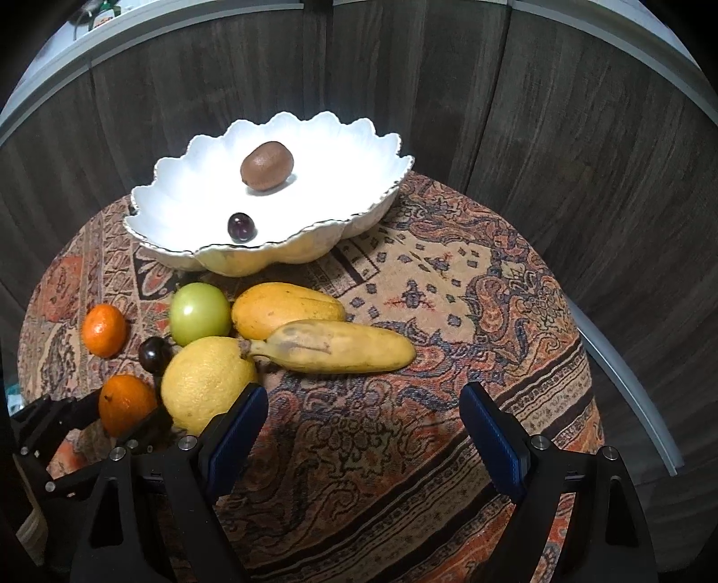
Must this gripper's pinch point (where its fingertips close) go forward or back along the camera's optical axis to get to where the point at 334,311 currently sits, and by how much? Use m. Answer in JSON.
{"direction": "forward", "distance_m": 0.048}

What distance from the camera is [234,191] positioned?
0.933 feet

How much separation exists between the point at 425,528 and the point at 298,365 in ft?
0.396

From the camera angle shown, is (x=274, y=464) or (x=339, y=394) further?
(x=339, y=394)

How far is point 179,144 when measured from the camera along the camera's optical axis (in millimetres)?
362

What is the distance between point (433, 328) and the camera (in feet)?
0.641

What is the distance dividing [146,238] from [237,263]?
3.86 inches

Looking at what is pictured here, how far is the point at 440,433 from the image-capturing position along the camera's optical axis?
0.502 feet

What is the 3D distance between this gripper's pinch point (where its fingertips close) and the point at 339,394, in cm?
4.5

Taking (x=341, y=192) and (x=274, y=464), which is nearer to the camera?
(x=274, y=464)

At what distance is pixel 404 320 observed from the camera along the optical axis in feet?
0.661

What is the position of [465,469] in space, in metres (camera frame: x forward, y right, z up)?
(0.139, 0.062, -0.098)

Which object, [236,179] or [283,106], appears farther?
[283,106]

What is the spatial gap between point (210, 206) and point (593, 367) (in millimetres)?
531

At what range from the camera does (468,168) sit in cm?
31.7

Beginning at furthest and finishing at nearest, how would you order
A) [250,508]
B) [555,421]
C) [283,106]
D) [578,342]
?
[283,106] > [578,342] > [555,421] > [250,508]

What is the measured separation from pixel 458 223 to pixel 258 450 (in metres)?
0.273

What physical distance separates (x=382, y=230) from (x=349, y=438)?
0.174 meters

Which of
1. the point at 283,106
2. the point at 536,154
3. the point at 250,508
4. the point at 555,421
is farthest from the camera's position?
the point at 283,106

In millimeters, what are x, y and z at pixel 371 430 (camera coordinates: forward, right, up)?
(154, 5, -73)

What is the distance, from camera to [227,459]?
70 mm

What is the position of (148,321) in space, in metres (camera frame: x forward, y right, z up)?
(0.186, -0.183, -0.012)

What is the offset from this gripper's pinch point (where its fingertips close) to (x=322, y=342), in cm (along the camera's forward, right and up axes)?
(1.4, -2.2, 1.9)

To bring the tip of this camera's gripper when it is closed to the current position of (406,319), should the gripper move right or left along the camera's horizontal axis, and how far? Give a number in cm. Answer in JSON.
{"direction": "right", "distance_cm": 3.1}

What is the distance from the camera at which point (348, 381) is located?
6.81 inches

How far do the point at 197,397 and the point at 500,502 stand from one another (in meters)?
0.182

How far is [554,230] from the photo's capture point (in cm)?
26.4
